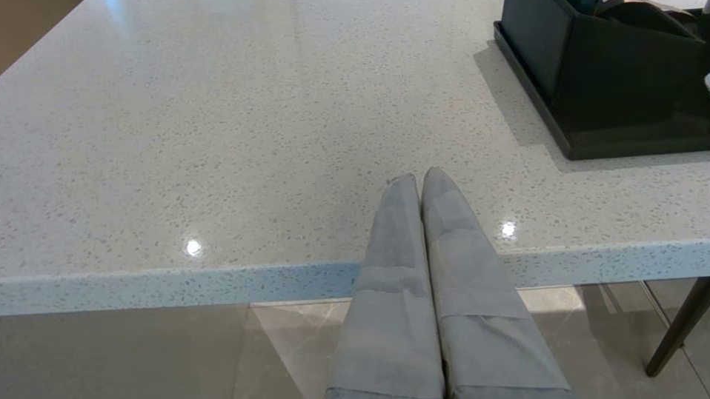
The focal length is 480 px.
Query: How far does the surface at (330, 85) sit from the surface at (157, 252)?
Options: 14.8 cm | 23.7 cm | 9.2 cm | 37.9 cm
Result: 23.7 cm
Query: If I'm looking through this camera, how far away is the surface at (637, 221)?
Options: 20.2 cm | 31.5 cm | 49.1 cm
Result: 31.5 cm
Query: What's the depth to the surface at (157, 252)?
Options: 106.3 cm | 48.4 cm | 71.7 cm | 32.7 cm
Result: 32.7 cm
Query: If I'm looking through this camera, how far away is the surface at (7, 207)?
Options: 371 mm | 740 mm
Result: 371 mm
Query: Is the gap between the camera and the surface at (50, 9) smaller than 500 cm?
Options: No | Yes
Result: Yes
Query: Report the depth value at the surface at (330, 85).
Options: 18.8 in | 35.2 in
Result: 18.8 in
